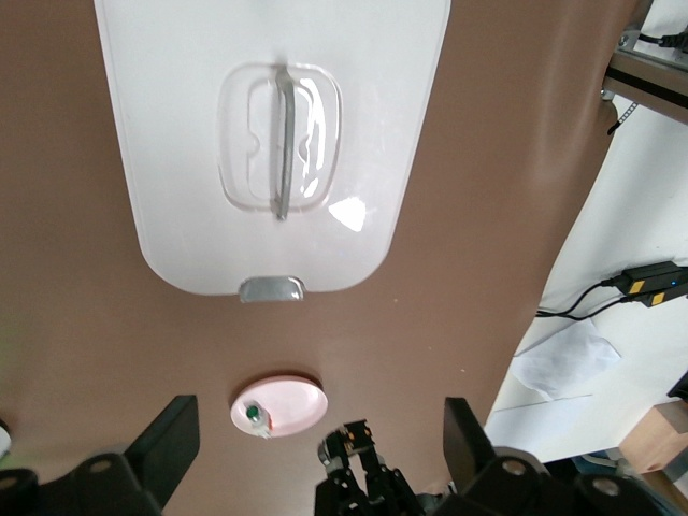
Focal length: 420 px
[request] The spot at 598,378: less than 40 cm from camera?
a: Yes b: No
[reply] b
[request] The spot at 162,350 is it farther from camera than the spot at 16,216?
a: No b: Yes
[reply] b
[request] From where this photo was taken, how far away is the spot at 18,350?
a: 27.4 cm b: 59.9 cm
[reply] b
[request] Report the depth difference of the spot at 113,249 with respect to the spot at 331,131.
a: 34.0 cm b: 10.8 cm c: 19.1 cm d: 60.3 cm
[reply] c
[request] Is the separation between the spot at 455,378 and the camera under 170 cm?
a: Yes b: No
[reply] a
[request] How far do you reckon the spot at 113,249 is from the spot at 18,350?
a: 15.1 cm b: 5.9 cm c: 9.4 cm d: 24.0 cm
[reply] d
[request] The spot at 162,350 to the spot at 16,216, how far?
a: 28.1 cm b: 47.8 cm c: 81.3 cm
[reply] a
